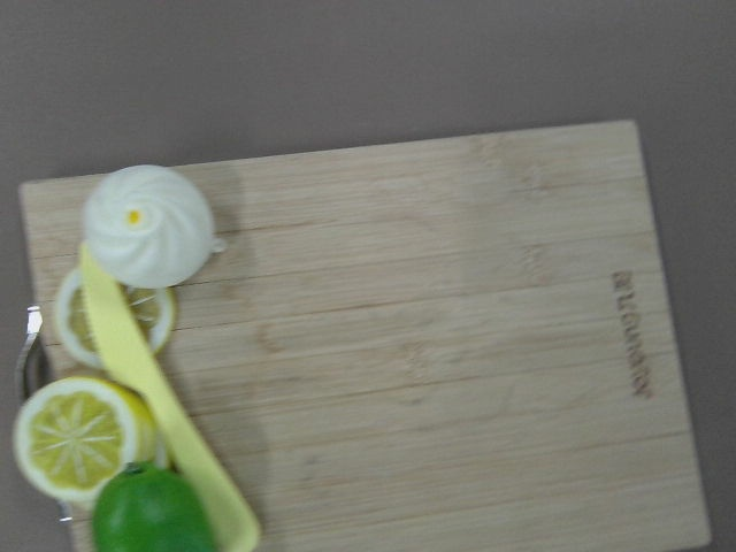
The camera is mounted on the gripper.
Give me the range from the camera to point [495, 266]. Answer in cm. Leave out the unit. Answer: 28.2
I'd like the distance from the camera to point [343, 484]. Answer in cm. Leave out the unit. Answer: 27.2
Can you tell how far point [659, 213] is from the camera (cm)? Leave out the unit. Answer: 30.4
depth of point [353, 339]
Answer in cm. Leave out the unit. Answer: 27.6
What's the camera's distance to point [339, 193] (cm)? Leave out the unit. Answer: 28.0
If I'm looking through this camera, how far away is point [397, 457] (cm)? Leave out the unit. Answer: 27.4
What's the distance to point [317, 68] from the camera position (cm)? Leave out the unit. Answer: 29.9
